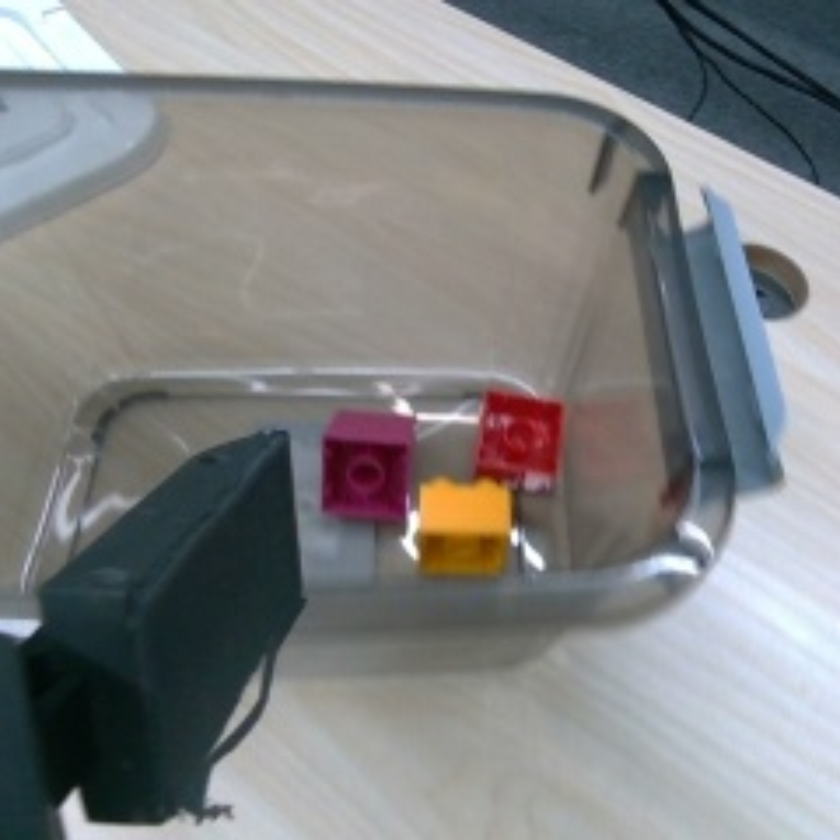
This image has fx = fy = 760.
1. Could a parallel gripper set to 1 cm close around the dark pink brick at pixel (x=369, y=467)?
No.
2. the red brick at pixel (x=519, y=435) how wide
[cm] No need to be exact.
Approximately 3 cm.
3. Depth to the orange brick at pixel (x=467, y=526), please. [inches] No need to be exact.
It's 10 in away.
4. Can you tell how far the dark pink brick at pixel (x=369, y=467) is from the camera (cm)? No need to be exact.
It's about 29 cm away.
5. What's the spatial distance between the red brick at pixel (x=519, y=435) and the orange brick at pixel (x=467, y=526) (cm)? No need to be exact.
~5 cm
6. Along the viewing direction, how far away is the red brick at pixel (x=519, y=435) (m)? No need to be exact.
Approximately 0.30 m.
